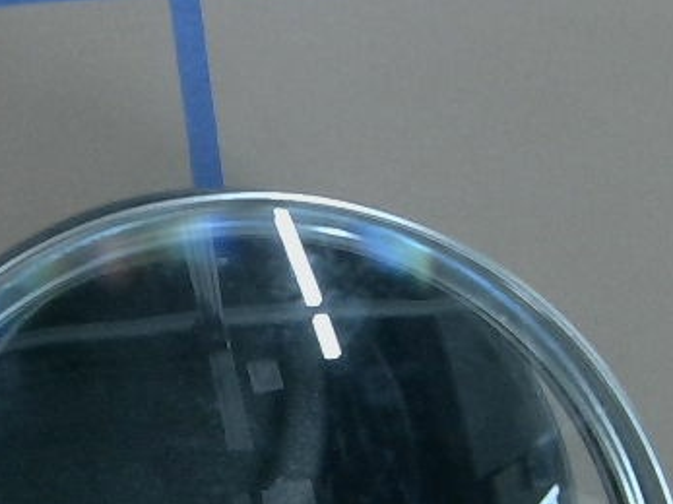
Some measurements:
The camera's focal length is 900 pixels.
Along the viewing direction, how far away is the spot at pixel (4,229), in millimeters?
275
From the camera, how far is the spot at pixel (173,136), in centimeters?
29
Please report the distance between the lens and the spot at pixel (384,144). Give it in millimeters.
308
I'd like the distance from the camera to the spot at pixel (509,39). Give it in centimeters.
32
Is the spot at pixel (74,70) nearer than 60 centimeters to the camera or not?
yes
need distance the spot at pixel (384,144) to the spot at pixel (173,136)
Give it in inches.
3
